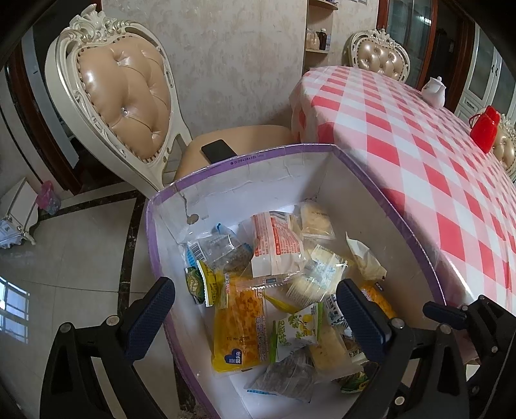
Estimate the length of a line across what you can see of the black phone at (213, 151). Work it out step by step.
Actual span ≈ 8.5 cm
Opposite edges: (203, 155), (230, 147)
Apparent span = √((230 - 203)² + (155 - 147)²) = 28 px
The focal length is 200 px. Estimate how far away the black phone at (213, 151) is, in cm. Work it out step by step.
Distance = focal length · actual span / apparent span = 200 · 8.5 / 28 = 60.7 cm
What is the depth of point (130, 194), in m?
1.204
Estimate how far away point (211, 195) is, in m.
0.234
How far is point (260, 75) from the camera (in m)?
0.840
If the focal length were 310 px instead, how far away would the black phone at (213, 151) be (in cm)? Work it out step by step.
Distance = focal length · actual span / apparent span = 310 · 8.5 / 28 = 94.1 cm
